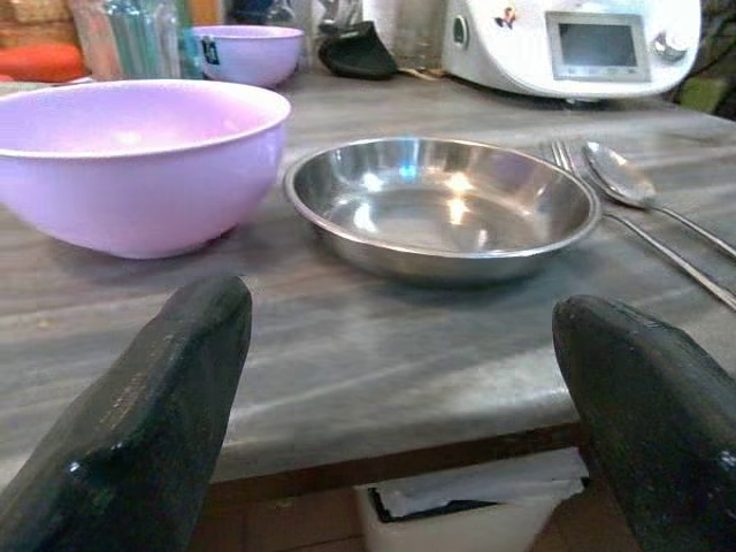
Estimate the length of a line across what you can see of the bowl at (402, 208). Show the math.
Physical size ≈ 14.0 cm
Opposite edges: (289, 199), (594, 225)
Size in pixels = sqrt((594 - 289)^2 + (225 - 199)^2) = 306 px
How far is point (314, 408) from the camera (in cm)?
15.3
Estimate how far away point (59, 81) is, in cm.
54.0
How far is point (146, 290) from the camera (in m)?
0.20
